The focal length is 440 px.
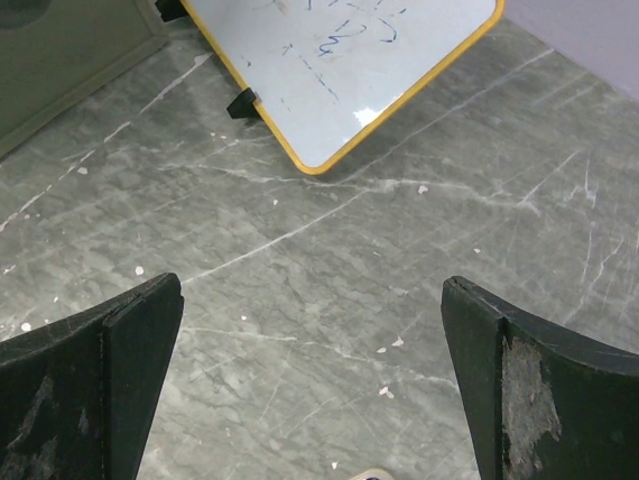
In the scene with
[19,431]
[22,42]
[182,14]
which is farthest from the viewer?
[182,14]

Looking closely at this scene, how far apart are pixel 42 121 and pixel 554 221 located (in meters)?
0.497

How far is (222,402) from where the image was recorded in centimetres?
34.8

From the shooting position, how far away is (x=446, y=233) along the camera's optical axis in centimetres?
41.0

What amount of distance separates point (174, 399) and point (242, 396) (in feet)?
0.173

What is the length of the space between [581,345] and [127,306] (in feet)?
0.333

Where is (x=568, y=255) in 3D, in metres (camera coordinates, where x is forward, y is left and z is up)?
(0.412, -0.237, -0.014)

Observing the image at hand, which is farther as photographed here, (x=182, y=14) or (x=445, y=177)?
(x=182, y=14)

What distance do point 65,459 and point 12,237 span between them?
0.367 m

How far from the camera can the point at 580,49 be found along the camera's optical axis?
48.2 centimetres

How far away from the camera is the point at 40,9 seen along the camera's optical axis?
28.1cm

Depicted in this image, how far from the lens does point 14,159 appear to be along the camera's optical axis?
0.401 meters

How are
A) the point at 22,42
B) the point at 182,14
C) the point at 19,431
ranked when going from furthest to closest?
the point at 182,14 → the point at 22,42 → the point at 19,431

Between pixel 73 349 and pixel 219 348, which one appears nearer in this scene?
pixel 73 349

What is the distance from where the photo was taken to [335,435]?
34.6cm

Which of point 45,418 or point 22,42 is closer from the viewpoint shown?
point 45,418

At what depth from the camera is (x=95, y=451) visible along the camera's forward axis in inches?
3.71

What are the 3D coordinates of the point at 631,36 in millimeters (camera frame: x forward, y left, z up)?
(438, -321, 209)

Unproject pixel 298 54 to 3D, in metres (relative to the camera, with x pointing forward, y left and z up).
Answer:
(0.392, 0.019, 0.167)

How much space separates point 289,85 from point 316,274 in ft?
0.561

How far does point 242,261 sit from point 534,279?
0.265 m

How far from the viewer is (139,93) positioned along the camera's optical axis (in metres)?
0.434

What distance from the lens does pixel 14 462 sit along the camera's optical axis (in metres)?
0.071
